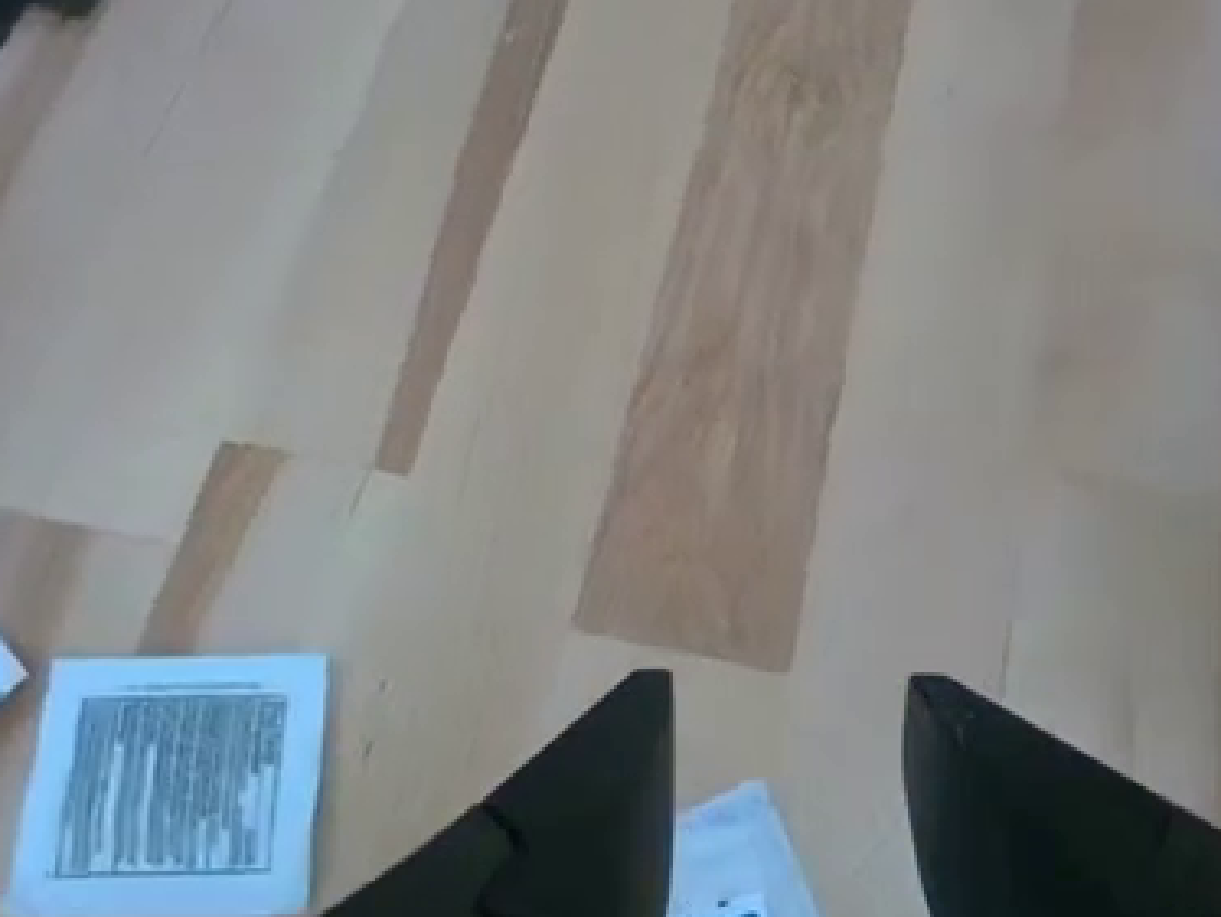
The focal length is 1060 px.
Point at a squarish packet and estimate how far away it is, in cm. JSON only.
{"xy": [177, 781], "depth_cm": 20.1}
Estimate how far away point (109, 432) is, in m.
0.229
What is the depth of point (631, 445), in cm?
23.1
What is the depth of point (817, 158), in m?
0.260
